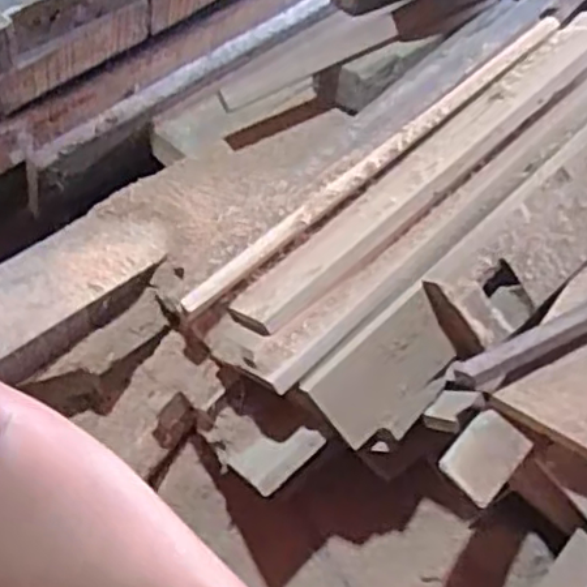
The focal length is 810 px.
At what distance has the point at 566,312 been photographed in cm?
101.9

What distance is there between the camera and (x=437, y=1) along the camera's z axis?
4.308 ft

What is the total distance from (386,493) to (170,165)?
62.4 cm

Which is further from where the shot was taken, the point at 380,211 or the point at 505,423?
the point at 380,211

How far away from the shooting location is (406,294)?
1029 mm

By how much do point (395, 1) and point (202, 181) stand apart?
1.402 ft

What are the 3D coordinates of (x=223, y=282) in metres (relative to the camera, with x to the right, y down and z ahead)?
(-0.093, -0.015, 1.072)

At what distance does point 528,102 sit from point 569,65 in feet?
0.27

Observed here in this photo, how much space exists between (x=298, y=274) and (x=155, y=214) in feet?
0.95

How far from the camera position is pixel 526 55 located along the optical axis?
117.2 centimetres

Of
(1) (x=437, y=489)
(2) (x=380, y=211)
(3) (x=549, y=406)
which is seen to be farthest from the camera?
(1) (x=437, y=489)

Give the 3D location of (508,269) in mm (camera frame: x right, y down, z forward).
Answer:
(263, -29, 1034)

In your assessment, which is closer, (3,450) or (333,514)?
(3,450)

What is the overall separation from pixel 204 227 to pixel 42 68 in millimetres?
318

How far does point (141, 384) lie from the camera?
1.14m

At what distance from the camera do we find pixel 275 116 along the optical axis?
1382 mm

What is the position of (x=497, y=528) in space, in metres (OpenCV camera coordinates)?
(0.273, 0.318, 1.117)

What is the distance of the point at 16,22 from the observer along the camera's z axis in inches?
39.31

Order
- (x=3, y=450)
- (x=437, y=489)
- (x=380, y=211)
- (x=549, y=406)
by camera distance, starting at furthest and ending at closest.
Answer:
(x=437, y=489)
(x=380, y=211)
(x=549, y=406)
(x=3, y=450)

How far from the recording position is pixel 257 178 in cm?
125.3

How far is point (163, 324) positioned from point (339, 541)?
1.345 ft

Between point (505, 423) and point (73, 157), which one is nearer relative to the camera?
point (505, 423)

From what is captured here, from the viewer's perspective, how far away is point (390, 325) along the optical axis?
1027 millimetres
